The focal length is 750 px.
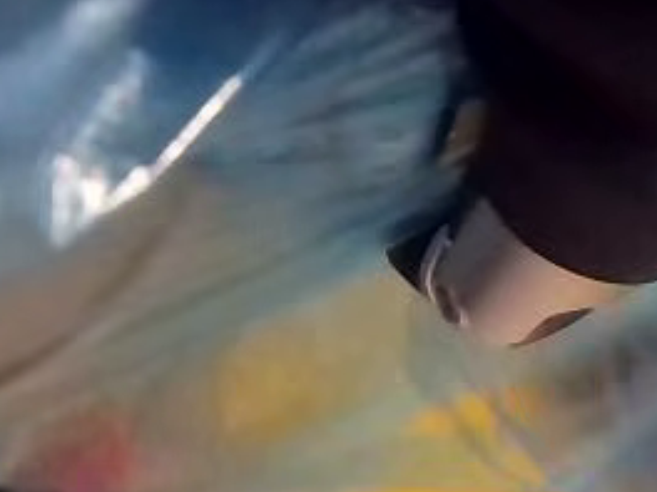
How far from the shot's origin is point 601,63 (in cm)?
5.8

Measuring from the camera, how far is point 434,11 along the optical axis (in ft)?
0.38

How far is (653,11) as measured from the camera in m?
0.08

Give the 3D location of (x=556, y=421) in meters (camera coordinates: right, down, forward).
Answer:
(0.044, 0.034, 0.142)

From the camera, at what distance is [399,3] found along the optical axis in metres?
0.12

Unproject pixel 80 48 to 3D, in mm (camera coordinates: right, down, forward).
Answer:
(-39, -32, 125)

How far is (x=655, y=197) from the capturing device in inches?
3.04

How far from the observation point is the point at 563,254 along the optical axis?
0.08m

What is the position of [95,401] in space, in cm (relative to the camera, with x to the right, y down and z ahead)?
(-5.7, 3.8, 19.6)

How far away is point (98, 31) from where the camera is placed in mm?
121

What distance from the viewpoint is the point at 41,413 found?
7.69 inches

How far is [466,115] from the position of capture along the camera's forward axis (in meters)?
0.12
